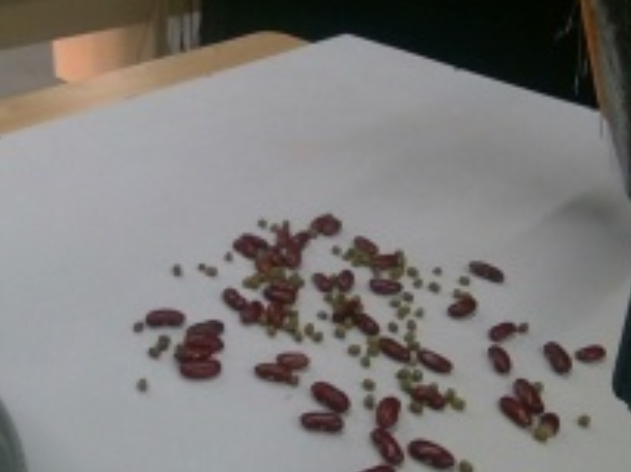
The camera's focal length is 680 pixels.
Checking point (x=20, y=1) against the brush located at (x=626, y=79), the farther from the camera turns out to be point (x=20, y=1).
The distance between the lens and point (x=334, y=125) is 0.506 meters.
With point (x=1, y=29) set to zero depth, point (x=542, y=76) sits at -0.557 meters.
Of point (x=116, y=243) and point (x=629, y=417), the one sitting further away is point (x=116, y=243).
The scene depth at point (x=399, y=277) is 0.347 meters.
